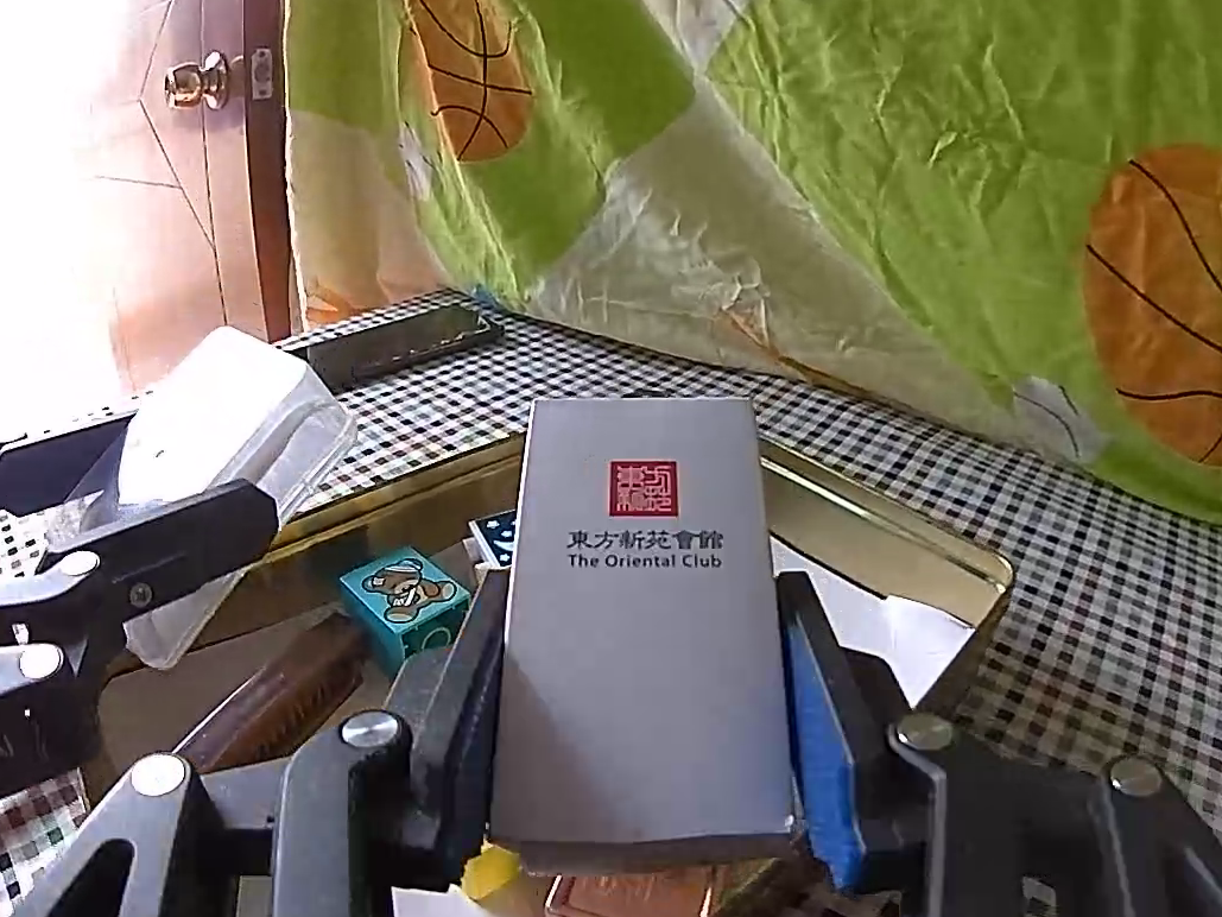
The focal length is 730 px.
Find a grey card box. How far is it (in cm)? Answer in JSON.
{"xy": [643, 745], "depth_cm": 8.9}
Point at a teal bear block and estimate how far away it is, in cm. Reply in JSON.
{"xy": [405, 600], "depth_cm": 22.7}
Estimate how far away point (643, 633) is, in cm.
10.0
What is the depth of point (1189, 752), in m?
0.20
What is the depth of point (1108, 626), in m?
0.27
